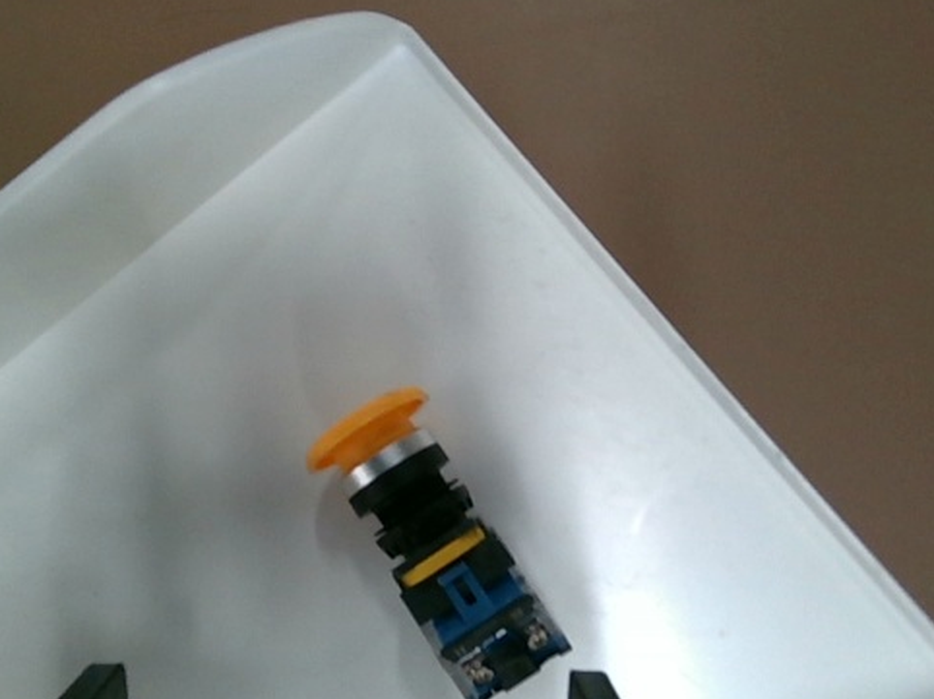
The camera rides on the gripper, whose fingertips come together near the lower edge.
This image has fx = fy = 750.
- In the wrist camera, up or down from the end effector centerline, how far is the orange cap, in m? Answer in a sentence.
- For the arm to point straight at the orange cap, its up/down shift in the gripper's own frame is 0.055 m up.
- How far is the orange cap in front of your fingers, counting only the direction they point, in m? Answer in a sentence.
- The orange cap lies ahead of the gripper tips, along the gripper axis, by 0.030 m.
